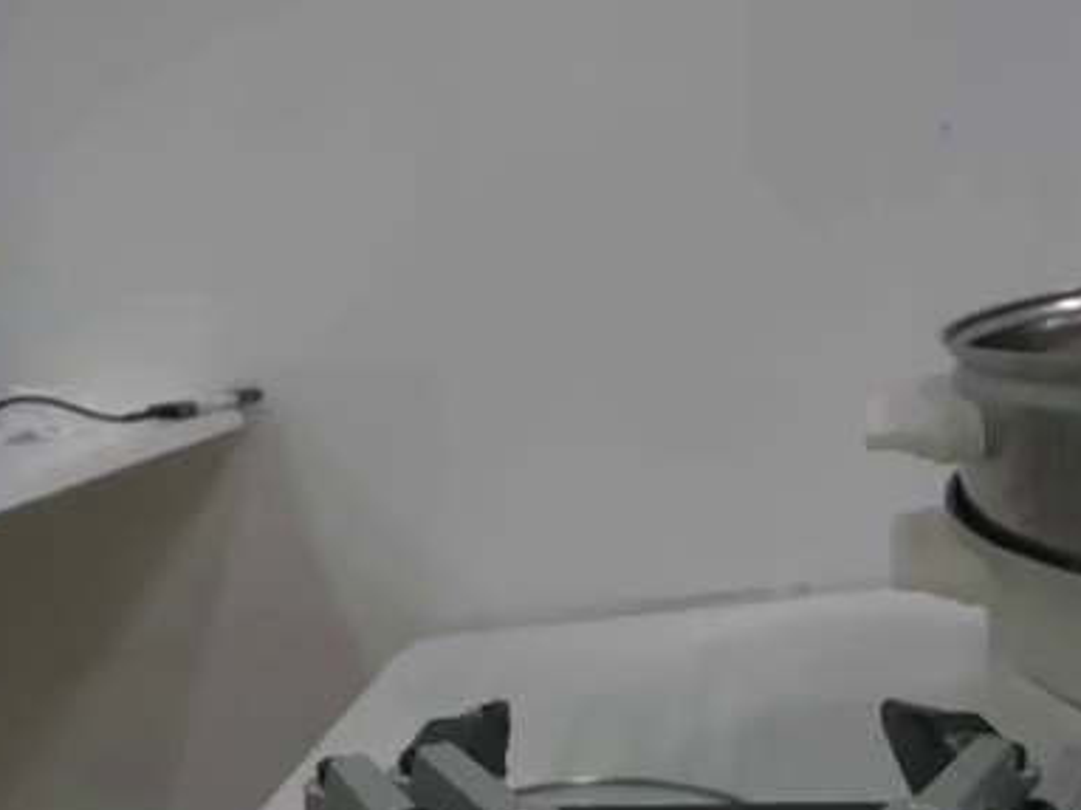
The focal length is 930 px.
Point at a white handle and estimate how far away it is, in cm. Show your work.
Location: (927, 424)
Edge pixels: (870, 420), (980, 420)
Apparent size = 980 - 870 = 110 px
True size ≈ 4.3 cm
Distance = focal length * true size / apparent size = 930 * 4.3 / 110 = 36.4 cm
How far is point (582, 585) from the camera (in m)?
0.73
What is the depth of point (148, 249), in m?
0.70
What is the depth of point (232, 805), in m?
0.82
